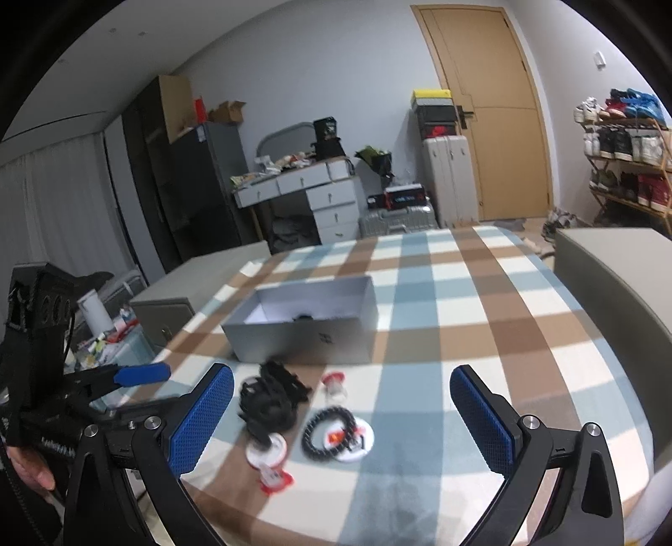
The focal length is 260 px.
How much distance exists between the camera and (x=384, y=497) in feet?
0.461

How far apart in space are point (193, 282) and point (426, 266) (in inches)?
22.16

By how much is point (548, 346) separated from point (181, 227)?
108.27 inches

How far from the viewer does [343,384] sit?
0.258 meters

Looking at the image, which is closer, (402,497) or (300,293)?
(402,497)

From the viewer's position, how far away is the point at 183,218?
6.859 feet

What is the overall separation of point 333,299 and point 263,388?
0.537 ft

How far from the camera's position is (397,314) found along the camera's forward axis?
0.349 metres

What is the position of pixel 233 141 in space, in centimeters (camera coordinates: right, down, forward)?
(-101.4, -138.0, 193.6)

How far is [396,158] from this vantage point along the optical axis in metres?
1.912

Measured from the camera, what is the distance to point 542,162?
156.3cm

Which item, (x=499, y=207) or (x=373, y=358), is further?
(x=499, y=207)

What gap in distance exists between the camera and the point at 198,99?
1.681m

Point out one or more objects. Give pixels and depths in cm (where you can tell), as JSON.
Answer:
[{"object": "black bracelet", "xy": [330, 432]}, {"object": "grey box", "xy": [303, 331], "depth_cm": 27.3}]

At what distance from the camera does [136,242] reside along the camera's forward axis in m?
2.415

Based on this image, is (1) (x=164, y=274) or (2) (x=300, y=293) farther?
(1) (x=164, y=274)

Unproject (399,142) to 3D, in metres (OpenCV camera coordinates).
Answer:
(0.460, -1.220, 1.839)

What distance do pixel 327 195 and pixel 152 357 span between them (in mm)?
1475
